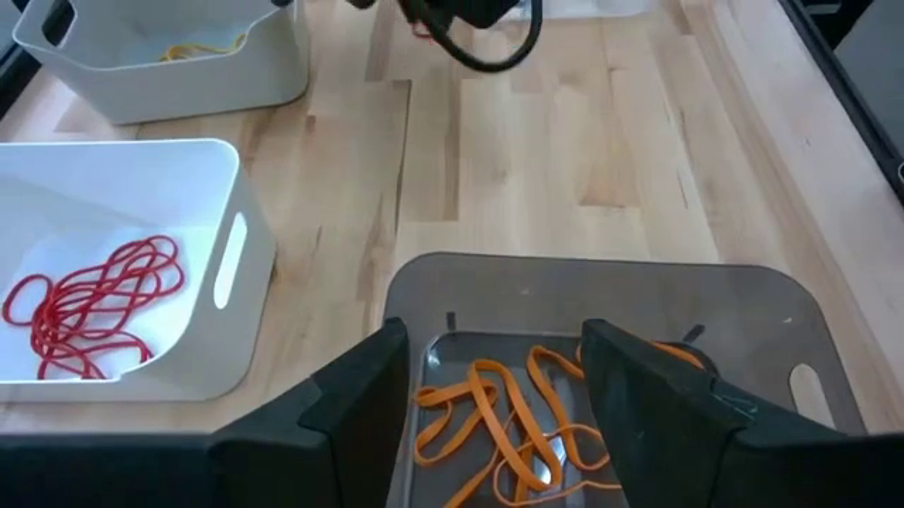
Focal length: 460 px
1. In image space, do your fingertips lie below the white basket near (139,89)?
Yes.
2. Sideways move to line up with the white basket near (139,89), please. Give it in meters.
Something like 0.261 meters to the left.
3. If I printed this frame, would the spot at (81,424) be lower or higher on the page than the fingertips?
The spot at (81,424) is lower in the frame.
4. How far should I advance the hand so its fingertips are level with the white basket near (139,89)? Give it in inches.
Roughly 11.2 inches ahead of the tips.
